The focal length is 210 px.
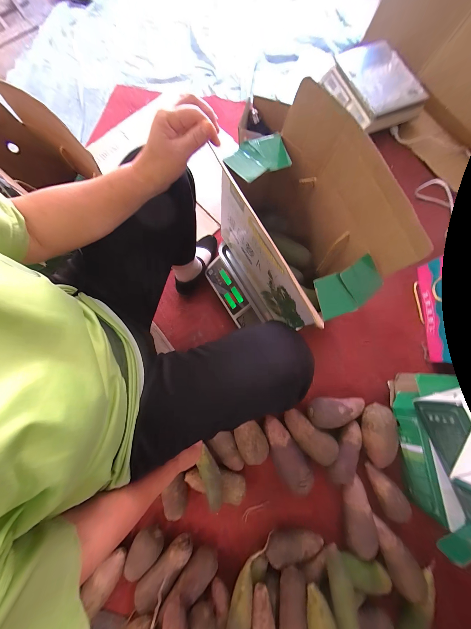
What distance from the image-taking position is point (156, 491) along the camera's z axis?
376mm

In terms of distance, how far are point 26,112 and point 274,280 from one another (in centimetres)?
73.8

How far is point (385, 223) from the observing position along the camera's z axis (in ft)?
1.138

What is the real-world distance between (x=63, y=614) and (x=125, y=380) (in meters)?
0.216

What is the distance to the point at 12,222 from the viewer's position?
0.863 ft

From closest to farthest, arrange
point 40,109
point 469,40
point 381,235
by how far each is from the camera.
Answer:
point 381,235, point 40,109, point 469,40

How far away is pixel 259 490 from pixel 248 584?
183mm

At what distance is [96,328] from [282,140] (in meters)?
0.487

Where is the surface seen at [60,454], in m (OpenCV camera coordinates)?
(-0.149, 0.119, 0.179)

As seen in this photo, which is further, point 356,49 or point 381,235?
point 356,49

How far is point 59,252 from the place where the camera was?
0.314 meters

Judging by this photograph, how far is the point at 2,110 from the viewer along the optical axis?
0.530 m

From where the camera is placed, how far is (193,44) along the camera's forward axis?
1016 mm

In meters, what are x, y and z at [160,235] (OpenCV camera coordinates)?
(-0.170, -0.178, 0.474)

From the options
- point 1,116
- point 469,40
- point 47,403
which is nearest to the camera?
point 47,403

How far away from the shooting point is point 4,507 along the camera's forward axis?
15.1 centimetres

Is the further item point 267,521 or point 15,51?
point 15,51

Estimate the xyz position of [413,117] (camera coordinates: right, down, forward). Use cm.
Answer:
(72.0, -79.8, 85.2)

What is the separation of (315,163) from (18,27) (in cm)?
192.0

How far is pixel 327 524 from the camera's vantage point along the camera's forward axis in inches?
22.67

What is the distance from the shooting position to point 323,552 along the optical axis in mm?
564

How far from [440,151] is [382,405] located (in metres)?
0.997
